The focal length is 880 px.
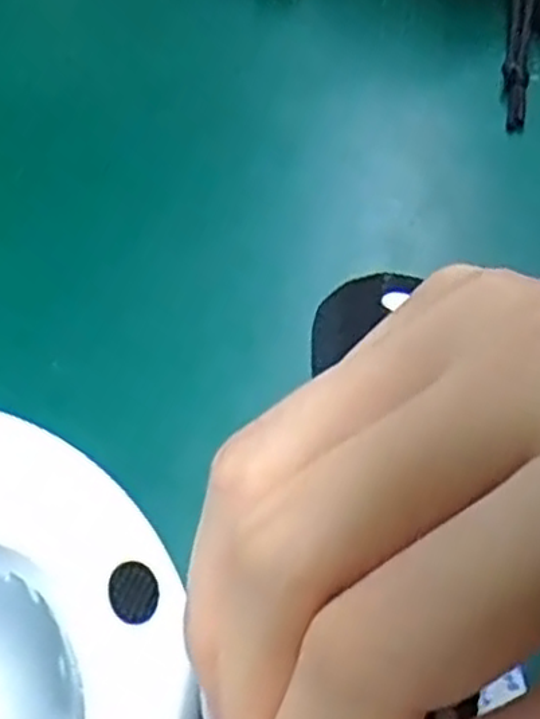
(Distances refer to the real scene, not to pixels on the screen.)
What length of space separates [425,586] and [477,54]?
29.6cm

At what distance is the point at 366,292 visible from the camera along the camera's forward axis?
223mm

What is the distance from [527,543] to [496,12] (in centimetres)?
29.7

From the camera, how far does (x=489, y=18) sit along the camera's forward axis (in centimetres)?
33.9

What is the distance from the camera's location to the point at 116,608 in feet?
0.464

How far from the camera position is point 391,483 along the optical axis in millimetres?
101

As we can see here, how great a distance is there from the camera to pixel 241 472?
0.114 metres

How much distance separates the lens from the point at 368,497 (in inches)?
3.98

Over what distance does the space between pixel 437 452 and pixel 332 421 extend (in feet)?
0.055

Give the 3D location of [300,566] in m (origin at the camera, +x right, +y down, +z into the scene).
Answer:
(0.004, 0.024, 0.101)

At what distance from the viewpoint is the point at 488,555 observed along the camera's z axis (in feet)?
0.305

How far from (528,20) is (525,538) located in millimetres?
295

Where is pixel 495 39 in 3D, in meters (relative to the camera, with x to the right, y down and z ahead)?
(0.089, -0.126, 0.338)

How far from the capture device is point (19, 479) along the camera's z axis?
0.155 m

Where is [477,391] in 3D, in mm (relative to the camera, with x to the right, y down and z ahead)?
(25, 4, 102)

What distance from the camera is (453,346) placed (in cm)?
11.0

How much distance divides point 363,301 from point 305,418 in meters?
0.112

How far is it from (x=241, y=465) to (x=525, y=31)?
0.921 ft
